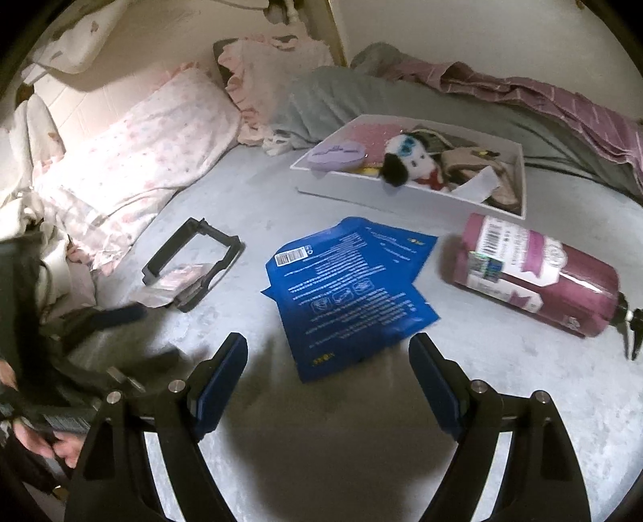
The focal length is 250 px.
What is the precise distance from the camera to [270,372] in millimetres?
153

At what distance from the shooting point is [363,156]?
23.9cm

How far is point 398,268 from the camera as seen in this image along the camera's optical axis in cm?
18.6

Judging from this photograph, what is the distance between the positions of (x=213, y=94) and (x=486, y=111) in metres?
0.709

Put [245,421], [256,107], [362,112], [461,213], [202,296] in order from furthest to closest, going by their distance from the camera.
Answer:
[256,107], [362,112], [202,296], [461,213], [245,421]

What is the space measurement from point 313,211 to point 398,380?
0.674ft

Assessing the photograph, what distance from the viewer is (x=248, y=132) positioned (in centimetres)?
58.0

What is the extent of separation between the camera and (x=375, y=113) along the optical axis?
1.152 ft

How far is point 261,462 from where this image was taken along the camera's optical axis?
0.358 feet

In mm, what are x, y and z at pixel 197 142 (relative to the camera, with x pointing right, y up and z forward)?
(-335, 328, 512)

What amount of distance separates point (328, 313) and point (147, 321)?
0.203 m

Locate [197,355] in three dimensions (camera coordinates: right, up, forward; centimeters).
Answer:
(-10.6, -7.0, 17.2)

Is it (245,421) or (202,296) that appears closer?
(245,421)

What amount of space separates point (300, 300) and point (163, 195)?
456 millimetres

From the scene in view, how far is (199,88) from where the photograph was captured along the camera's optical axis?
0.502 metres

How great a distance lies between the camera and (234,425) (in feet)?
0.422

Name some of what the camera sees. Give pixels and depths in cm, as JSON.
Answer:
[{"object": "pillow", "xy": [141, 149], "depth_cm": 39.9}, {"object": "bed", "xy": [362, 462], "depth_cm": 10.3}]

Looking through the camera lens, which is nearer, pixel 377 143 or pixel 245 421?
pixel 245 421
